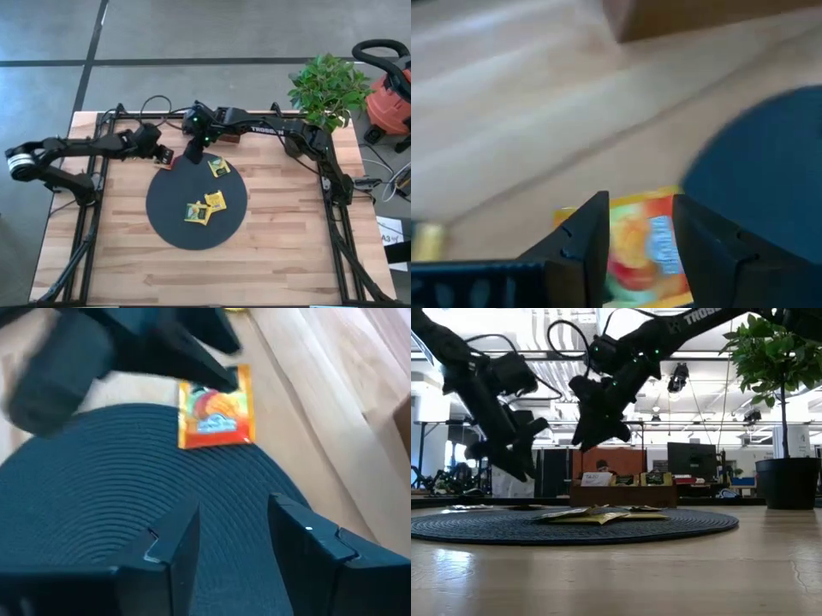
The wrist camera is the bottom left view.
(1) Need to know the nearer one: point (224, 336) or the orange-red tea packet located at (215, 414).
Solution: Point (224, 336)
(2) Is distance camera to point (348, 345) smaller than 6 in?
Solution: No
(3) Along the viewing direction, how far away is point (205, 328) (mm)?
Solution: 185 mm
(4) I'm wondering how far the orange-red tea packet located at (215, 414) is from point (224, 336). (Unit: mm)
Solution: 70 mm
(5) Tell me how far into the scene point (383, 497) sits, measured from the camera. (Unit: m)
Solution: 0.198 m
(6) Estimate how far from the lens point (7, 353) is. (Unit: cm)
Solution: 34.3 cm
